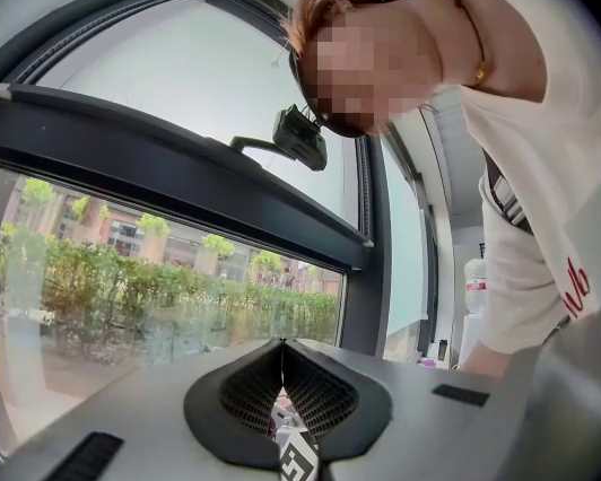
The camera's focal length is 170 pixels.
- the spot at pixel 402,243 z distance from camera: 109cm.
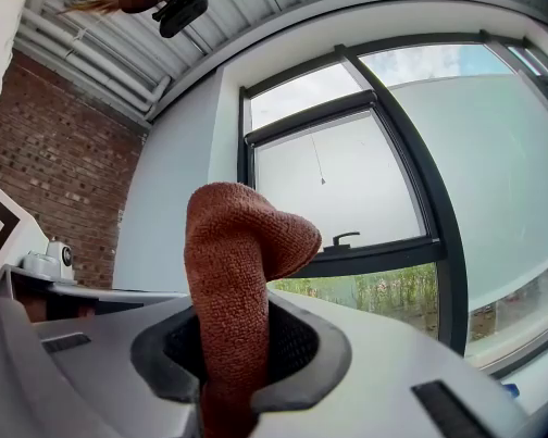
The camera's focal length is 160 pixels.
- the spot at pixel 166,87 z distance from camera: 125cm.
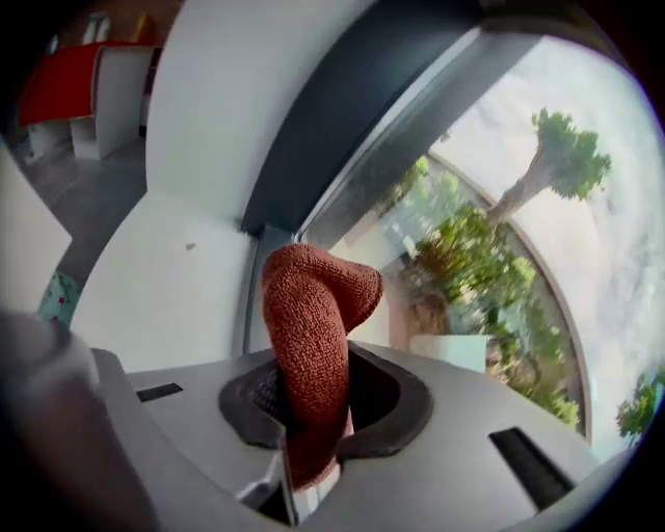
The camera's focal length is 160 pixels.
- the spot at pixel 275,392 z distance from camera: 7cm.
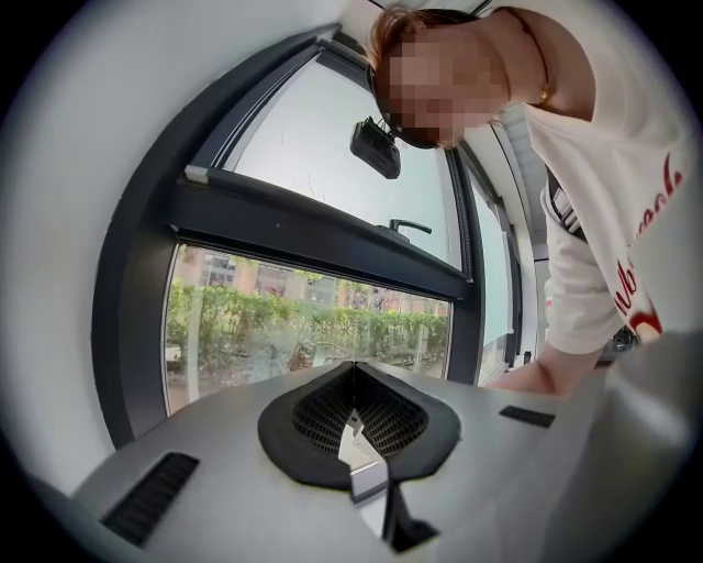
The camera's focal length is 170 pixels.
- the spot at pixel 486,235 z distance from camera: 109cm.
